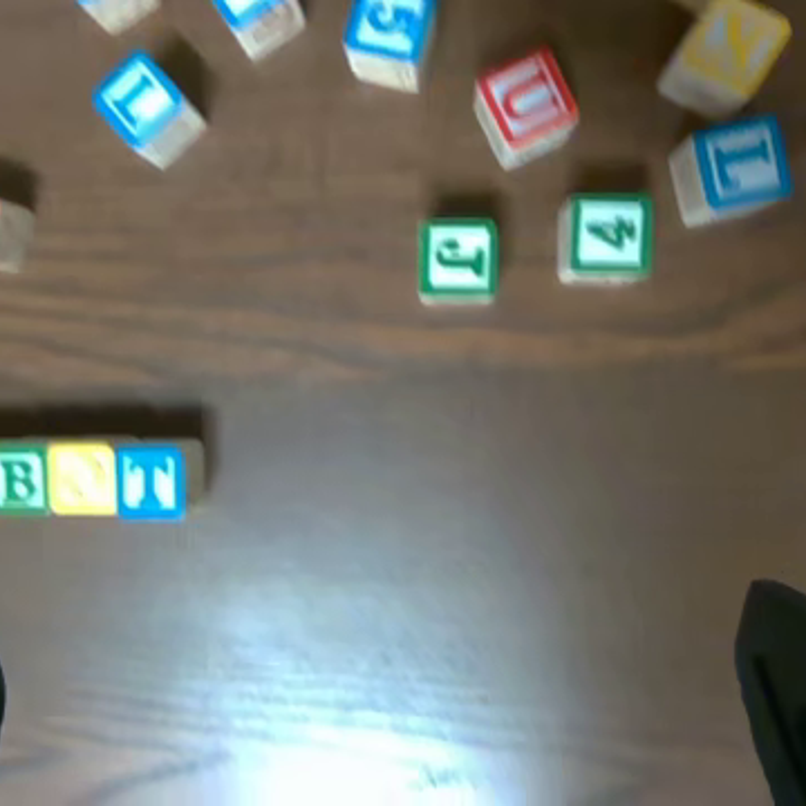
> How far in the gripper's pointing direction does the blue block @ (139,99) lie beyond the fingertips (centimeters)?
approximately 25.4 centimeters
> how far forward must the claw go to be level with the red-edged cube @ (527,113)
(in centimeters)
approximately 23.1 centimeters
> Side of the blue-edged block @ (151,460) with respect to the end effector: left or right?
left
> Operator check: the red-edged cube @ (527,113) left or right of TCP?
right
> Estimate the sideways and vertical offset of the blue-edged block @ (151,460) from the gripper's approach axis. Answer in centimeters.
8.3 centimeters left, then 8.1 centimeters down
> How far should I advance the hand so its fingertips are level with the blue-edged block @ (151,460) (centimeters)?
approximately 19.8 centimeters
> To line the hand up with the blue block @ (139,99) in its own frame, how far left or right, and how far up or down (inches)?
3.4 inches left, then 2.3 inches up
